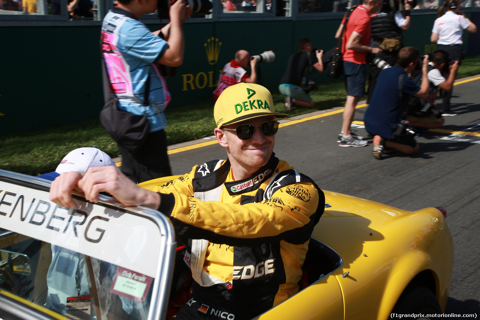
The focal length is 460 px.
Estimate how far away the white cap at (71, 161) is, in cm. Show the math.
Endpoints: (36, 176), (112, 159)
Actual size ≈ 38.9 cm
Size in the image = sqrt((112 - 36)^2 + (176 - 159)^2) = 78 px
Distance from the camera = focal length * actual size / size in the image = 460 * 38.9 / 78 = 229.4 cm
